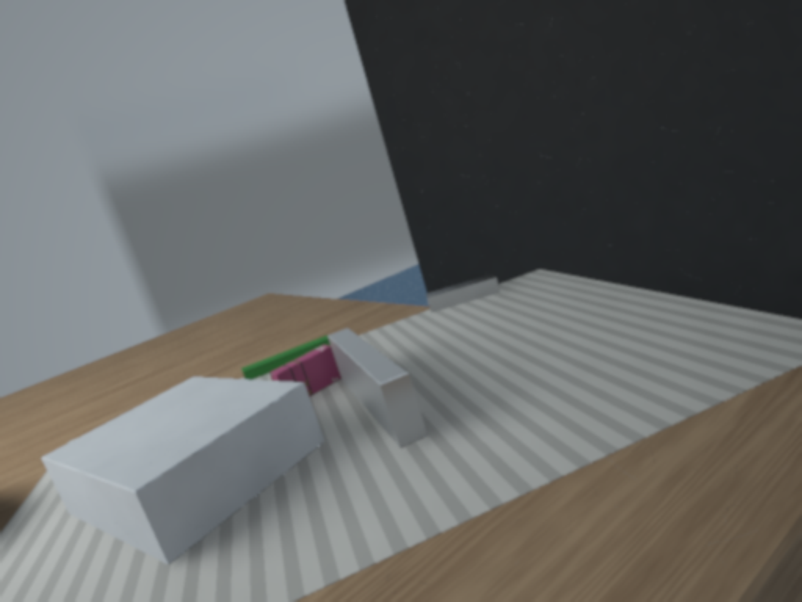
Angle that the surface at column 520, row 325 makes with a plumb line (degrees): 90
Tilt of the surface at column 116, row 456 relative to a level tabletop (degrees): 0
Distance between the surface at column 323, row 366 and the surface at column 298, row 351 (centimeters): 10
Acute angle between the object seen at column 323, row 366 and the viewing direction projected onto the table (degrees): 53
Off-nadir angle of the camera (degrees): 76
